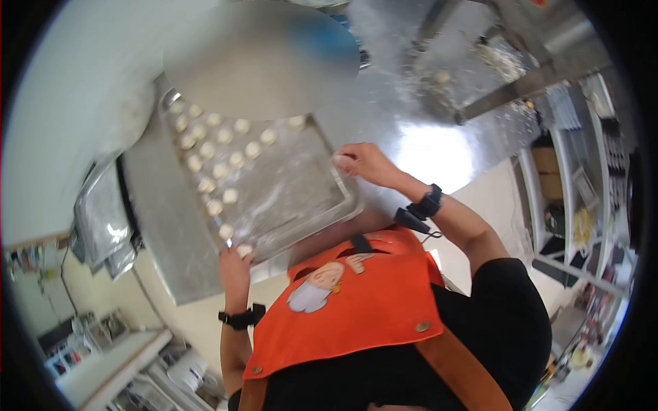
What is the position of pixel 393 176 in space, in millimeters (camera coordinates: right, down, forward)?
(122, -43, 342)

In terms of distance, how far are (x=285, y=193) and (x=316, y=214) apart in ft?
0.293

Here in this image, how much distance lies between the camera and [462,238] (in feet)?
1.024

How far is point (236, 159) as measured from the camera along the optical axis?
1.589 ft

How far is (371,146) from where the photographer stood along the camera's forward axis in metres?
0.357

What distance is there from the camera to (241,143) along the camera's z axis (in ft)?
1.584

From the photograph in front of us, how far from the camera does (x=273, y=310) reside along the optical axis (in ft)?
1.005

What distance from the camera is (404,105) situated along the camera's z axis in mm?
483

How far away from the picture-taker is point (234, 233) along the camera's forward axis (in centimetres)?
50.6

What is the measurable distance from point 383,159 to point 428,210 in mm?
118

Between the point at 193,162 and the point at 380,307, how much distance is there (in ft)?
1.818

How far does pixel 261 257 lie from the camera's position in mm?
515

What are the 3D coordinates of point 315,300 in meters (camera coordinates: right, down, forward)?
(-0.009, 0.141, 0.280)

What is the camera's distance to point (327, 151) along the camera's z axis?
19.46 inches

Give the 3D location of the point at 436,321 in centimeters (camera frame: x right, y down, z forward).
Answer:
(11.0, 11.5, 15.7)

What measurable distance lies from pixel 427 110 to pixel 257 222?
53.7cm

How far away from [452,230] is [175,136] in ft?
2.332
